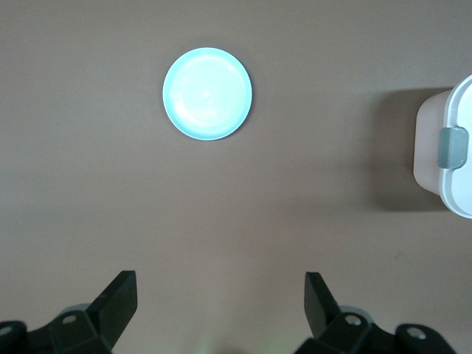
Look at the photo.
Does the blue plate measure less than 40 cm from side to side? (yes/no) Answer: Yes.
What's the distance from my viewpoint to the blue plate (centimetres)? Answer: 59.8 cm.
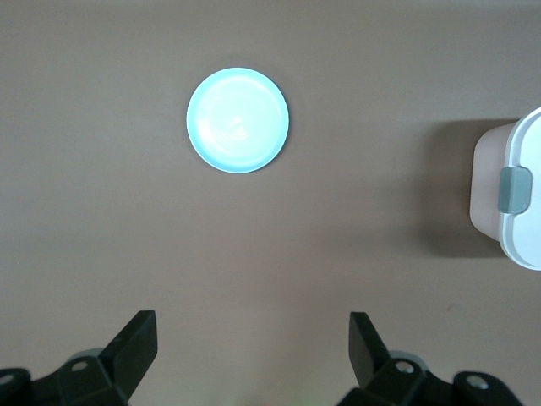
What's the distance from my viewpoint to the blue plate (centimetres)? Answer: 60.1 cm.
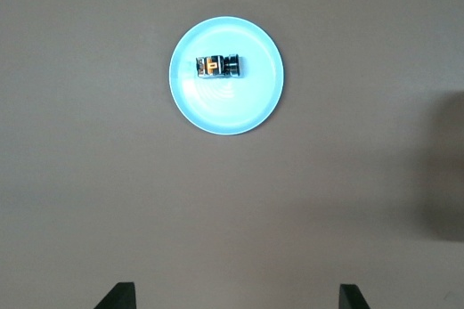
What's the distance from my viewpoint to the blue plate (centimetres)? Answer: 57.6 cm.
